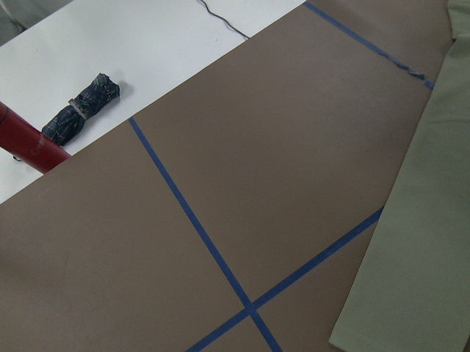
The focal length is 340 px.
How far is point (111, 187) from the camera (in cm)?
42.6
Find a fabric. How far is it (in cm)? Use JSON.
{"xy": [66, 125], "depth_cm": 53.8}
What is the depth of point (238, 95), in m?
0.451
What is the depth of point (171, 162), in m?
0.429
